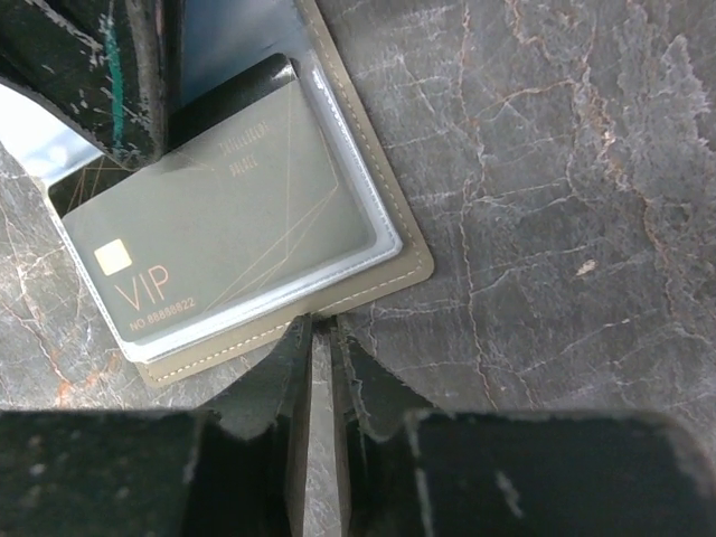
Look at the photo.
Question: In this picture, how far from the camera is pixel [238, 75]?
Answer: 12.6 cm.

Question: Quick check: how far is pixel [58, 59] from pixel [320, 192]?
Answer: 6.7 cm.

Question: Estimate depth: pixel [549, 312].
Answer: 14.6 cm.

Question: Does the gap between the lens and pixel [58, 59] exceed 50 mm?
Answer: Yes.

